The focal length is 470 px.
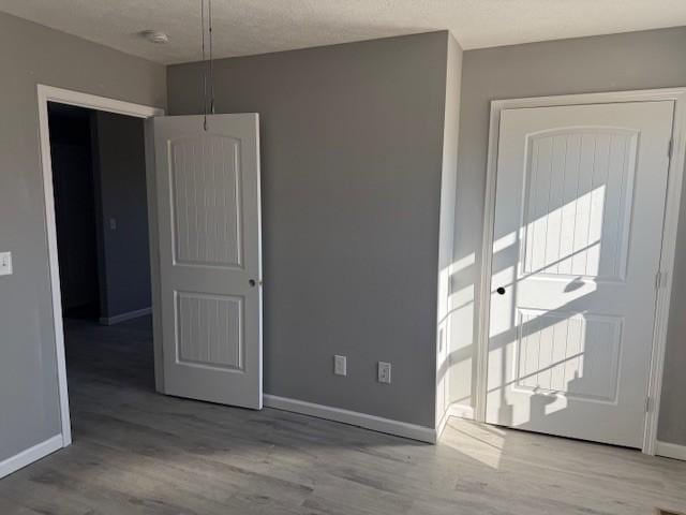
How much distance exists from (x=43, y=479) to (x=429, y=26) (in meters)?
3.10

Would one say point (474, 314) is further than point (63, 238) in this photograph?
No

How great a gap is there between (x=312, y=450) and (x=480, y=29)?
2.51 m

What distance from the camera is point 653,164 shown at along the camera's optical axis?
2.54 m

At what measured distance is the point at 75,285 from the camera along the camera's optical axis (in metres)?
5.77

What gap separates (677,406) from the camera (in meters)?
2.64

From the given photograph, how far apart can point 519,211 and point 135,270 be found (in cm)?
436

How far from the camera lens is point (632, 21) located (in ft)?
7.82

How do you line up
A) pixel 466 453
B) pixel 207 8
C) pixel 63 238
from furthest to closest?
pixel 63 238 → pixel 466 453 → pixel 207 8

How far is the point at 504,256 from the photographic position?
9.52ft

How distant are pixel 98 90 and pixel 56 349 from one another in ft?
5.07

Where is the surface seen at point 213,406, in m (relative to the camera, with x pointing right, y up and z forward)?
(-0.90, -1.03, 3.26)

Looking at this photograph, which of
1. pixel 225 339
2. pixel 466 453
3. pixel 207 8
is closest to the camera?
pixel 207 8

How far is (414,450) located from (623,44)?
253 centimetres

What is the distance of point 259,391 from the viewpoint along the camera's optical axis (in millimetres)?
3166

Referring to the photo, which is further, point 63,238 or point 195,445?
point 63,238

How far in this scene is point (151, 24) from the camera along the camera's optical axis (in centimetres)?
250

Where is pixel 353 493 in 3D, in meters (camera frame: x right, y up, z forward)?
(0.05, -1.17, 2.33)

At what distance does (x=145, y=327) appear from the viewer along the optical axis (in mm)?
5070

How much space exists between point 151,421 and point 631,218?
124 inches

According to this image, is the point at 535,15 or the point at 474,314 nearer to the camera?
the point at 535,15

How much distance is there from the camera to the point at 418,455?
2.67 m

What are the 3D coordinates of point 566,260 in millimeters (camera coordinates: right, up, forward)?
(1317, -16, 2766)
